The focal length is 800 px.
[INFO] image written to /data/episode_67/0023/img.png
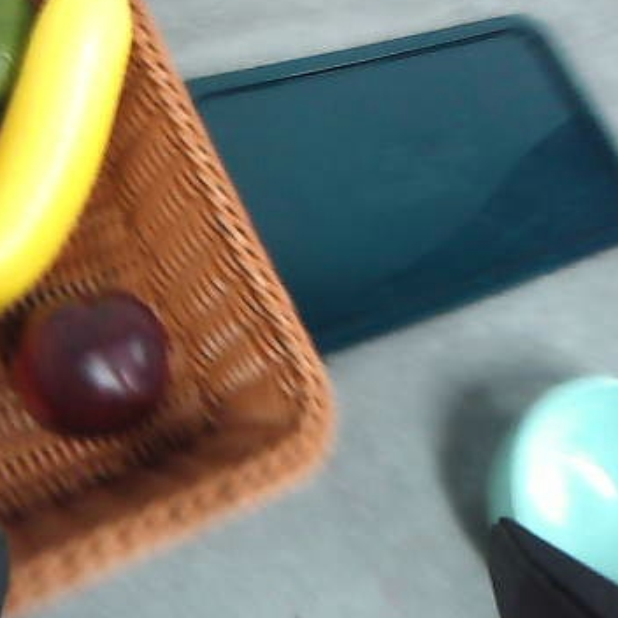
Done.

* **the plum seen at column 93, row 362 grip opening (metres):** 0.058
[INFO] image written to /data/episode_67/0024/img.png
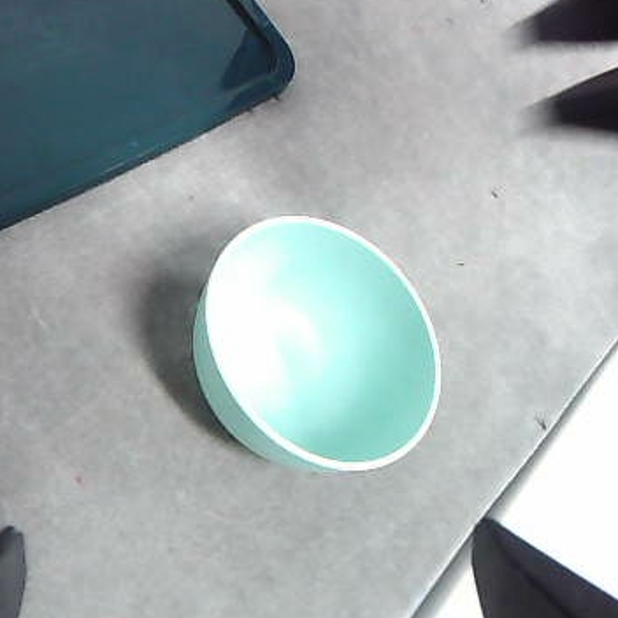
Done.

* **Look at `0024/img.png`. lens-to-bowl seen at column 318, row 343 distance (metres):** 0.416
